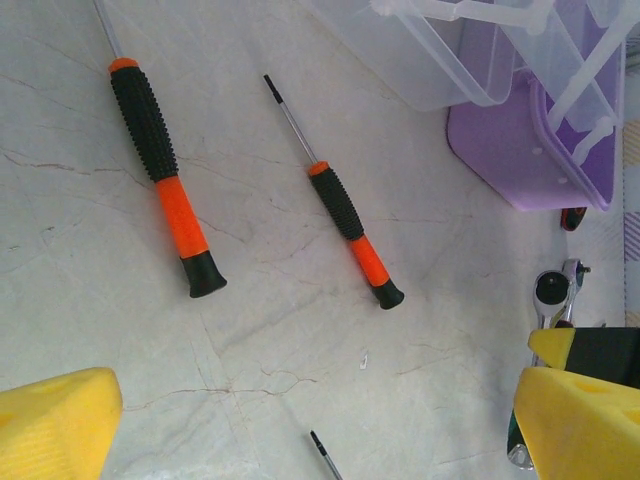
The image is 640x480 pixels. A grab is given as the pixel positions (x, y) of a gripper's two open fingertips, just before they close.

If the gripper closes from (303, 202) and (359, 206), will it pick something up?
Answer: No

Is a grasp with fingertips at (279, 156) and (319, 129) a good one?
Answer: No

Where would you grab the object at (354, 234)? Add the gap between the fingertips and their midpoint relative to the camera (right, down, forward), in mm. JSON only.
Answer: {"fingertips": [[320, 232], [355, 200]], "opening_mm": 33, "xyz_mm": [14, -14, 219]}

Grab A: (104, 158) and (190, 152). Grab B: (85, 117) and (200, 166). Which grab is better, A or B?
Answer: A

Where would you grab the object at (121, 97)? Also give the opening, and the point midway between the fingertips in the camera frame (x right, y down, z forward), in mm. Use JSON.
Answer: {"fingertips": [[90, 216], [228, 171]], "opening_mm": 60, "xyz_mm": [-59, -20, 158]}

